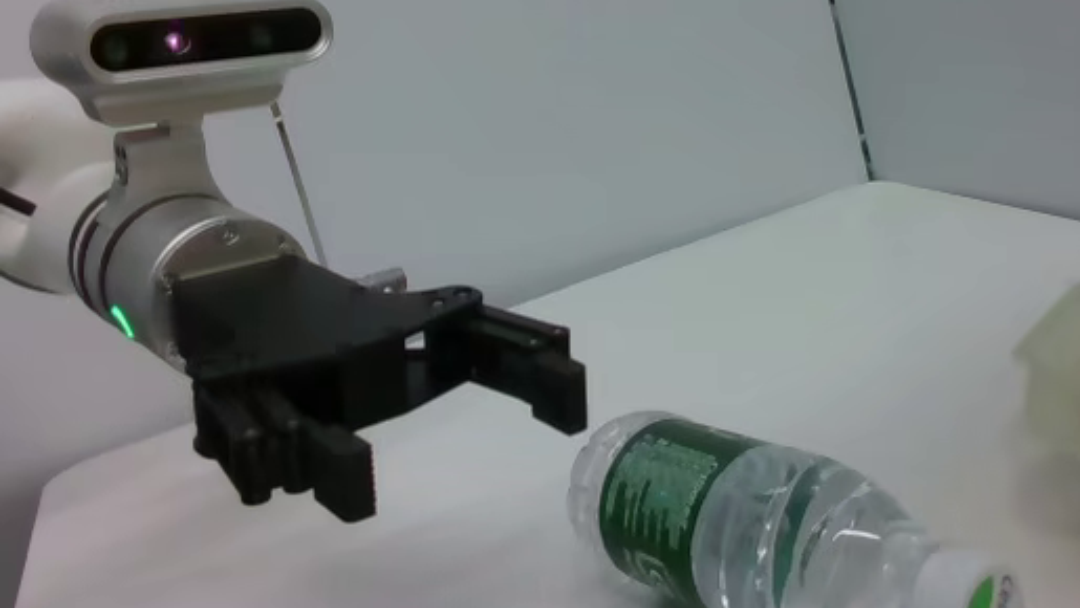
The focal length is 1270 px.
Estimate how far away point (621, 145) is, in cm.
91.5
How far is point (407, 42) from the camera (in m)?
0.852
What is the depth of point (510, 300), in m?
0.897
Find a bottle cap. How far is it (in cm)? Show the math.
Pixel: (961, 585)
Endpoints: (915, 584), (1018, 584)
Size in pixels = 1018 − 915 = 103 px
Actual size ≈ 2.8 cm
Distance from the camera = focal length × actual size ÷ size in pixels = 1270 × 2.8 ÷ 103 = 34.5 cm
